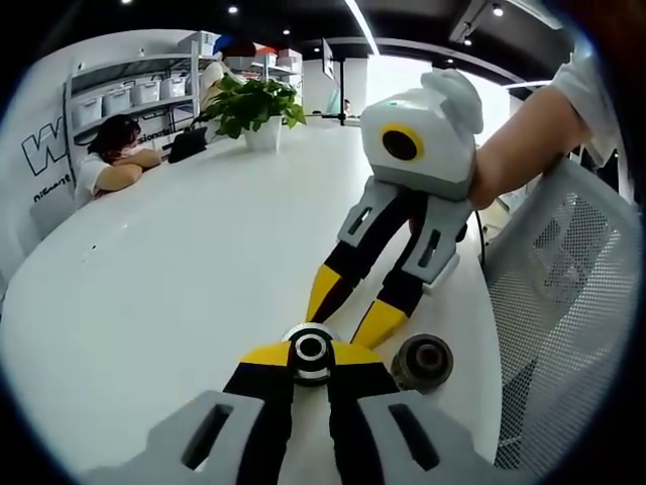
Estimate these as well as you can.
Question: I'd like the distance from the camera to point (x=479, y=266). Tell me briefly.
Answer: 8.3 in.

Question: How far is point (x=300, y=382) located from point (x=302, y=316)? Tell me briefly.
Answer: I get 2.3 in.

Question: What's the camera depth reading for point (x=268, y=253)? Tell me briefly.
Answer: It's 9.0 in away.

